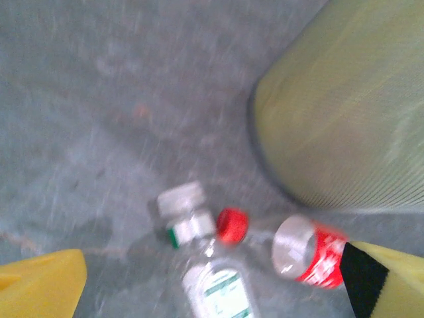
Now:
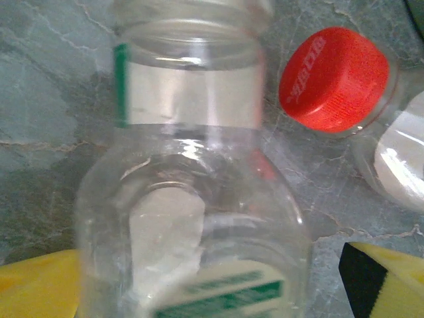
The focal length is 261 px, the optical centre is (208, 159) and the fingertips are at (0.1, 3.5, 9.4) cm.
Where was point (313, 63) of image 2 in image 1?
[223, 219]
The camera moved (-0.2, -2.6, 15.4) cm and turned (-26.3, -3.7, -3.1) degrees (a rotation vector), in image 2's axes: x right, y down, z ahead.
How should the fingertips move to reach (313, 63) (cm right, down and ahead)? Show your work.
In image 1: (223, 219)
Lens distortion: small
Corrected for the turn = (223, 219) rotated by (26.3, 3.7, 3.1) degrees = (240, 98)
Disparity in x = 240 - 313 = -73 px
Pixels from centre = 240 - 208 = 32 px
Depth = (focal length × move right - pixels from centre × move ahead) / disparity = (261 × (-0.2) - 32 × 15.4) / (-73) = (-52.2 - 492.8) / (-73) = -545 / (-73) = 7.5 cm
Right of the camera = (x - centre x) × depth / focal length = (313 - 208) × 7.5 / 261 = 3.0 cm
Down from the camera = (y - centre y) × depth / focal length = (63 - 159) × 7.5 / 261 = -2.8 cm
Offset = (right, down, depth) - fingertips = (3.0, -2.8, 7.5) - (0.1, 3.5, 9.4) = (2.9, -6.3, -1.9) cm
Between the fingers? no
